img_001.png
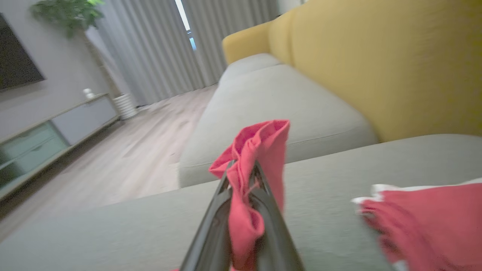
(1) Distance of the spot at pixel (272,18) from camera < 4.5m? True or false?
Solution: true
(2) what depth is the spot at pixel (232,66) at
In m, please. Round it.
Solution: Depth: 2.0m.
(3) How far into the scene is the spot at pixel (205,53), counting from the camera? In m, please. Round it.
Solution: 3.2m or so.
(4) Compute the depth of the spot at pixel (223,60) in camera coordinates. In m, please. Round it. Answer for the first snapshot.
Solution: The spot at pixel (223,60) sits about 3.2m away.
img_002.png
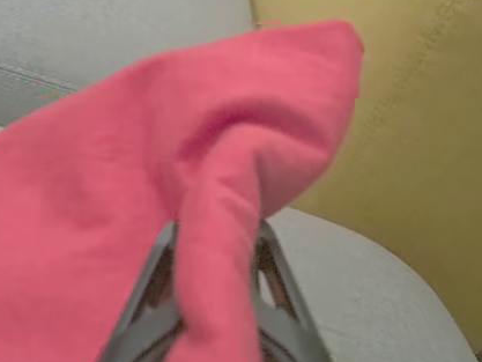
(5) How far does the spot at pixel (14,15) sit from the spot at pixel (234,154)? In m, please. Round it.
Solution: About 0.4m.
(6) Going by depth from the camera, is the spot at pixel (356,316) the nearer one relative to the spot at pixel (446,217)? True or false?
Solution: true
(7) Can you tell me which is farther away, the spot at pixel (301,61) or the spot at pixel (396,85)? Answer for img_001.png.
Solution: The spot at pixel (301,61) is deeper.
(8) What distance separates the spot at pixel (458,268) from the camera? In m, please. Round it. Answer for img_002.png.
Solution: It's about 0.5m away.
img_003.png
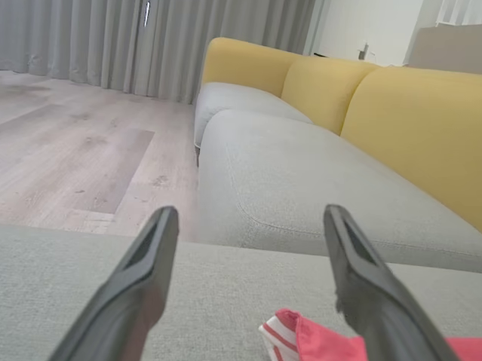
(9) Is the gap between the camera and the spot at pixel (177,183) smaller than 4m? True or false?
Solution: true
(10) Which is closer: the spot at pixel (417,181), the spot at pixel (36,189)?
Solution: The closer one is the spot at pixel (417,181).
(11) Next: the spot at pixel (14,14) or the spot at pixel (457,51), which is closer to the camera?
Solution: The spot at pixel (457,51) is the nearer one.
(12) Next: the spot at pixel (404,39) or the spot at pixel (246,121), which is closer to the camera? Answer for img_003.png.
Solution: The closer one is the spot at pixel (246,121).
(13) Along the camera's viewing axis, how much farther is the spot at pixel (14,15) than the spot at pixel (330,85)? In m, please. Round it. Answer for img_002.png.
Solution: 0.4m.
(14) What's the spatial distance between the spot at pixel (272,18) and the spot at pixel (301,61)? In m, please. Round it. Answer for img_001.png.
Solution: ~2.4m
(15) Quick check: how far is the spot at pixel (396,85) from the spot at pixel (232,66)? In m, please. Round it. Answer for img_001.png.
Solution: I get 1.9m.
